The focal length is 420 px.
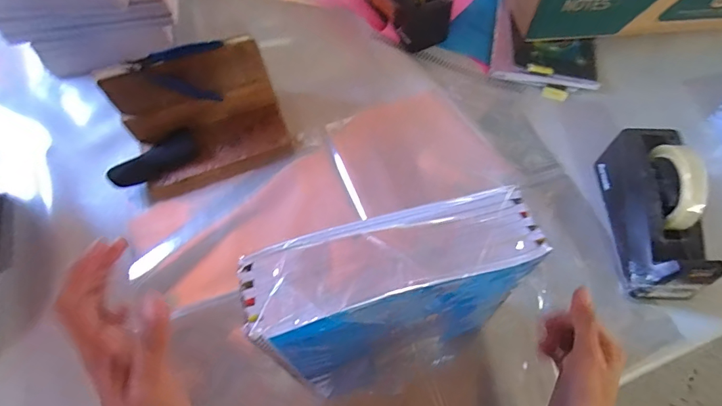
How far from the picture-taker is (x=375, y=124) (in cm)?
64.6

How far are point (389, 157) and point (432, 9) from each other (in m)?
0.253

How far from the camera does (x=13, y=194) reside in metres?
0.624

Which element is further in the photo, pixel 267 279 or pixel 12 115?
pixel 12 115

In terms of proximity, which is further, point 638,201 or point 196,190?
point 196,190

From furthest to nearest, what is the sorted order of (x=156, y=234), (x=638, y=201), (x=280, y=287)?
(x=156, y=234) → (x=638, y=201) → (x=280, y=287)

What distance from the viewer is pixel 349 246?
295 millimetres

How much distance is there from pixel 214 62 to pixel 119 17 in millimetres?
192

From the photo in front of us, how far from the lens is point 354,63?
698 millimetres

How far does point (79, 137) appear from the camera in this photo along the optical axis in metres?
0.655

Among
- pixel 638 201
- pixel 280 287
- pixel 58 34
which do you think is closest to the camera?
pixel 280 287

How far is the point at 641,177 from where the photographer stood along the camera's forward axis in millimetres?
485

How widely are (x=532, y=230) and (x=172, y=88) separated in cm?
50.4

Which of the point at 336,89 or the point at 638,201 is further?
the point at 336,89

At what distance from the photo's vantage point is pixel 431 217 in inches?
11.92

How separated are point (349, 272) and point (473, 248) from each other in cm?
8.8

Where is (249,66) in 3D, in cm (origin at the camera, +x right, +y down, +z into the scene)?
(-15.9, -19.8, 60.1)

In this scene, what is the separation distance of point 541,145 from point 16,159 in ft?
2.560

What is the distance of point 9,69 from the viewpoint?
0.716m

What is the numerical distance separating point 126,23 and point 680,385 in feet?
5.185

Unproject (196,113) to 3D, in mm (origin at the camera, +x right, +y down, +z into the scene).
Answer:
(-235, -130, 613)

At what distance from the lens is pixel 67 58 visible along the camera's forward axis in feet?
2.235

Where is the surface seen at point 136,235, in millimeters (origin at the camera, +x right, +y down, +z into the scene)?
(-295, 42, 579)
